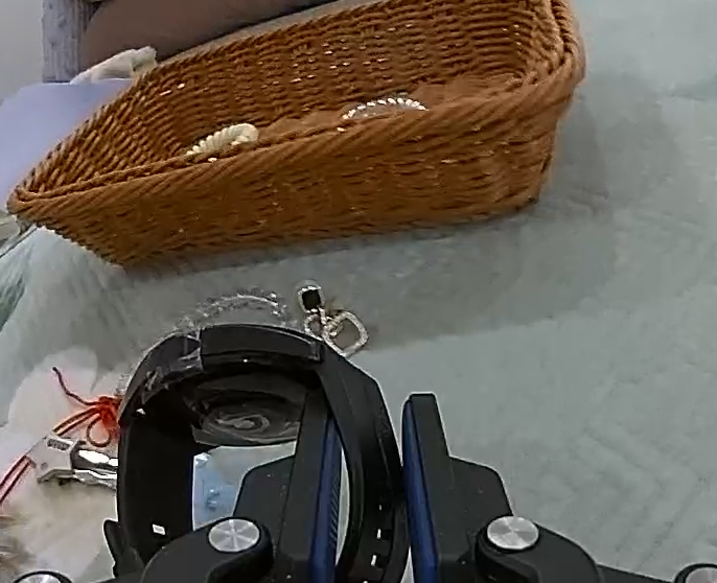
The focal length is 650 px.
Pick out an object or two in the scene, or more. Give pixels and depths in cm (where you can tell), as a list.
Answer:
- brown wicker basket (371, 168): 24.5 cm
- red cord (79, 418)
- white beaded bracelet (224, 140)
- pale blue paper bag (5, 152): 51.1 cm
- black watch (224, 387): 12.6 cm

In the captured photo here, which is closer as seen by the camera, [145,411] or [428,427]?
[428,427]

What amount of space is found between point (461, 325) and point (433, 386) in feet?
0.09

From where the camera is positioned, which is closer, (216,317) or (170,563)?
(170,563)

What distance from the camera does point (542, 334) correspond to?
205 millimetres

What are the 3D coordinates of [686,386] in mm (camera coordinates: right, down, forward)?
(94, 29, 168)

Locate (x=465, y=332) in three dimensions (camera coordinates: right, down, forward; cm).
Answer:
(3.7, 1.4, 21.8)

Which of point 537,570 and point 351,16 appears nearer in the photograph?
point 537,570

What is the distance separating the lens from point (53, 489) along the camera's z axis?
22.2 cm

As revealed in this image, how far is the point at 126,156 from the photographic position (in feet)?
1.26

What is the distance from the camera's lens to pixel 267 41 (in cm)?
39.1

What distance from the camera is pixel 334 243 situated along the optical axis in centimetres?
28.7

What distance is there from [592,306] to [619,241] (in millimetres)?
36

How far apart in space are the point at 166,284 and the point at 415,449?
0.771 ft

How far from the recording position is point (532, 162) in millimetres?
239

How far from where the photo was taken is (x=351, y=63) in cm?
37.8

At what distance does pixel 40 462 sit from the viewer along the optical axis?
0.770 ft
